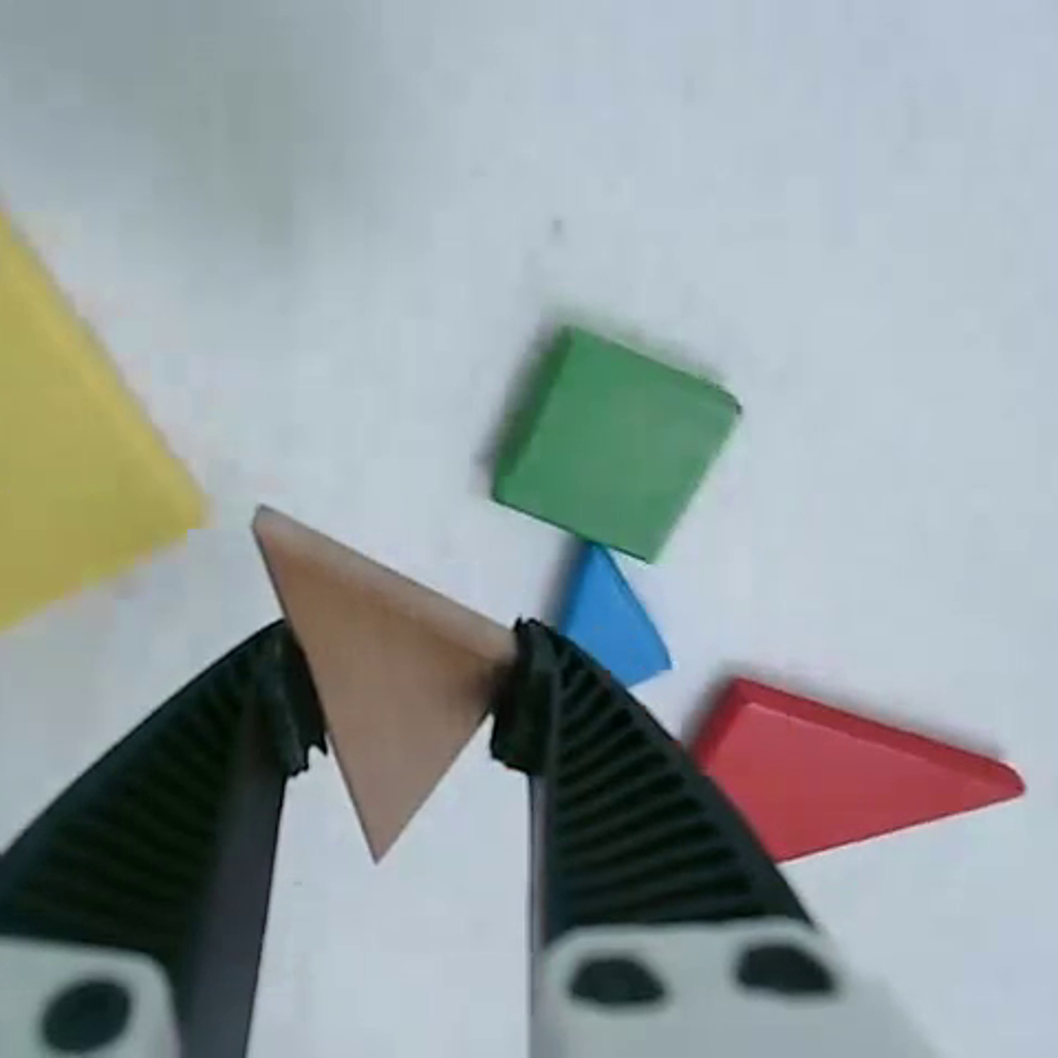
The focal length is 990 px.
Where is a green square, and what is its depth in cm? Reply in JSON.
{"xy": [616, 435], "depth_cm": 18.3}
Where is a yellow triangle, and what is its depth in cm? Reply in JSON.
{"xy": [73, 490], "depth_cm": 19.7}
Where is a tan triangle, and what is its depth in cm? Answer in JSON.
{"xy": [378, 688], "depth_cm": 12.7}
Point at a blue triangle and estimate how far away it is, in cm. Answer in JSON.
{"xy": [607, 622], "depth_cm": 20.3}
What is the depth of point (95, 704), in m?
0.225
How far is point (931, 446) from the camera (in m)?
0.191
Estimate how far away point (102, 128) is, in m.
0.172
